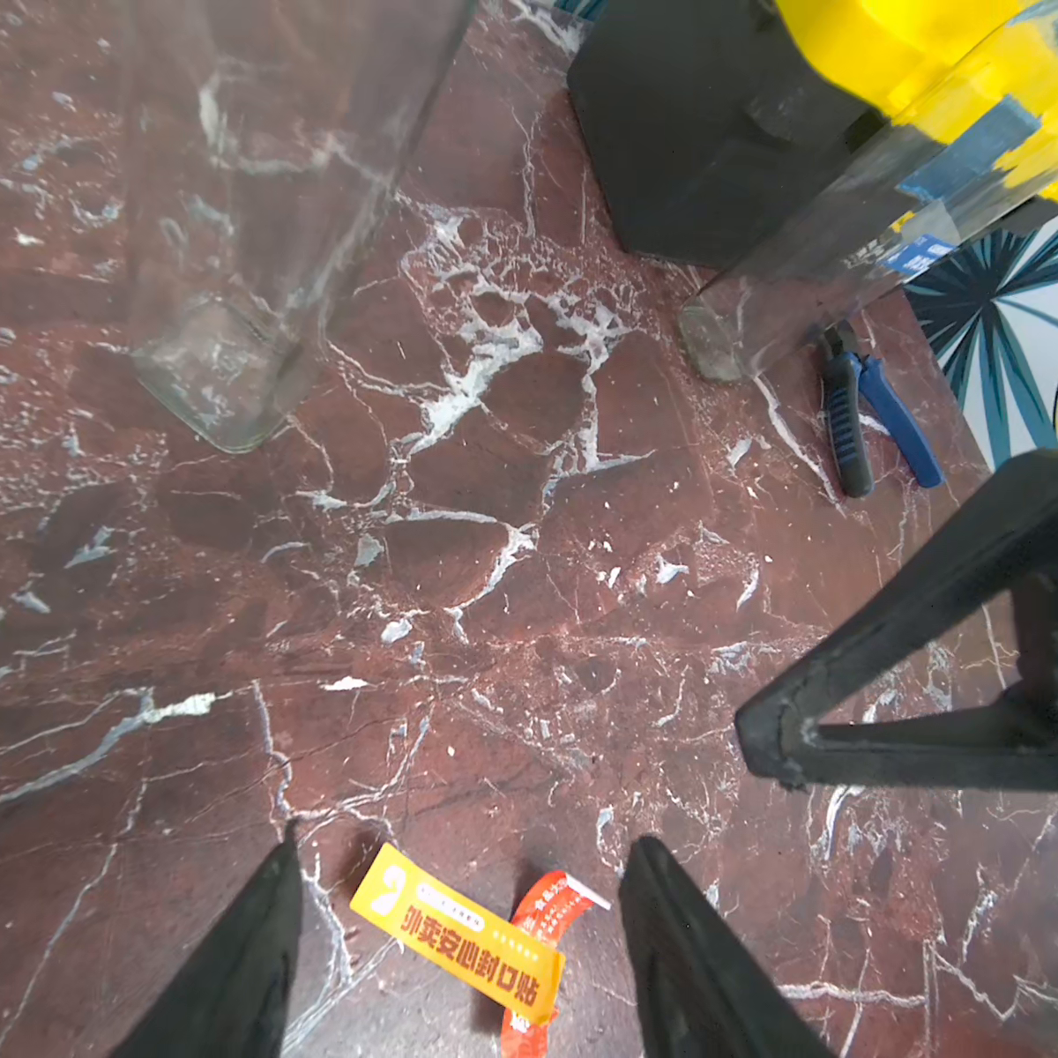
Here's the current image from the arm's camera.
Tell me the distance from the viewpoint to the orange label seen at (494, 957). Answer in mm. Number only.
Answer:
202
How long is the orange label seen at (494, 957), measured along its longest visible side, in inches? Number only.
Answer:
2.9
